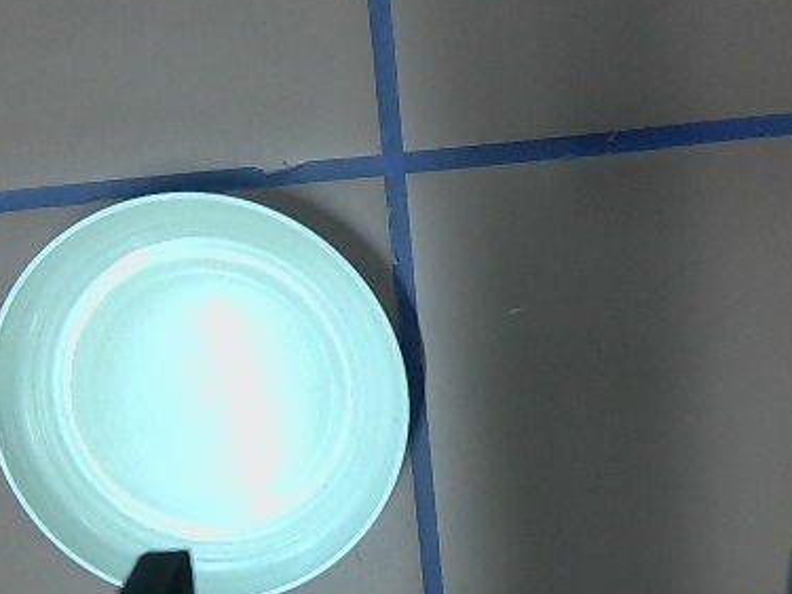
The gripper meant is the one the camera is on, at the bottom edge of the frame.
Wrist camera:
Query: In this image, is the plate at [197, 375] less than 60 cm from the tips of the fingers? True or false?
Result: true
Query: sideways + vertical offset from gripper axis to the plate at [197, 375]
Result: left 12.3 cm, then down 4.3 cm
